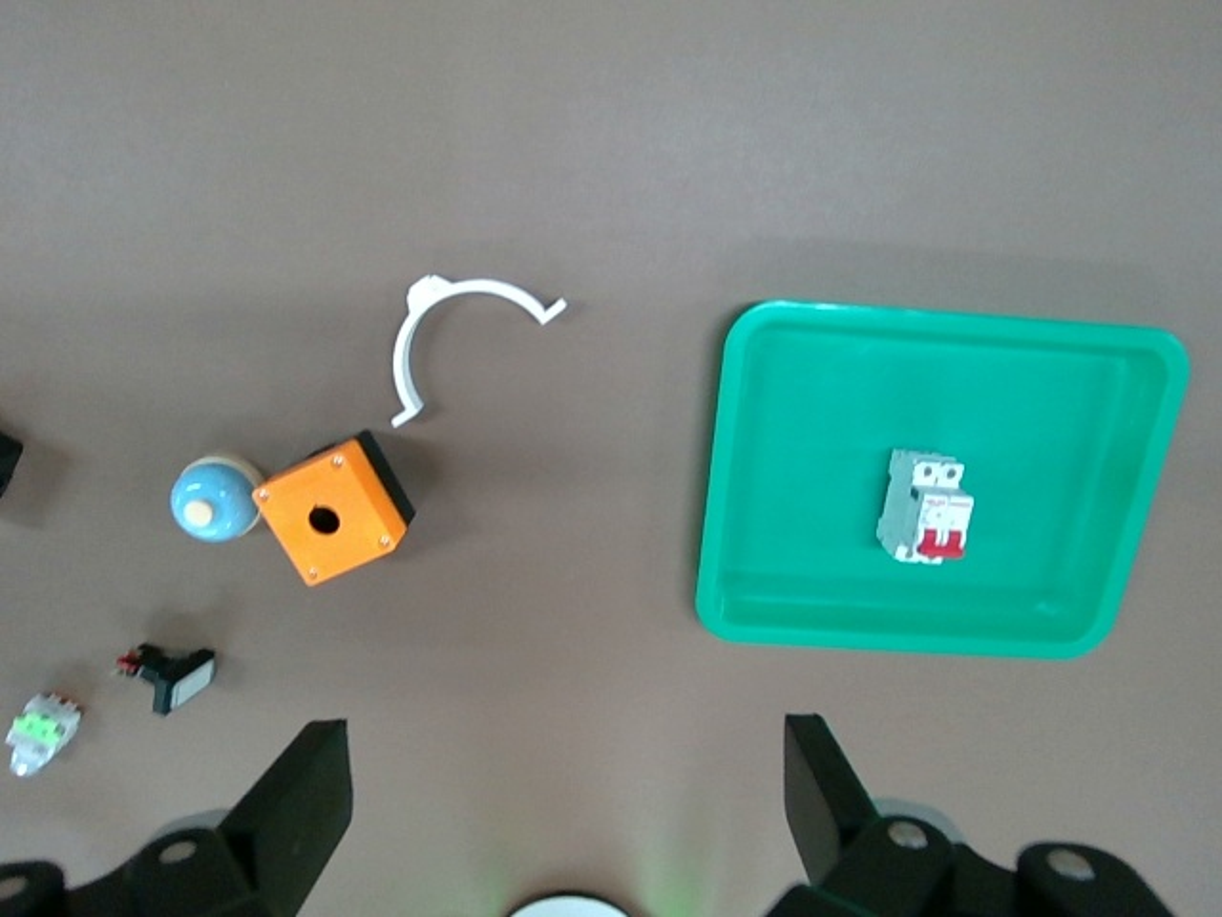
Estimate the distance between the camera and the green tray. Round it. Say it as you would aloud.
fifty-five centimetres
81 centimetres wide hole, the green tray pass or not
yes
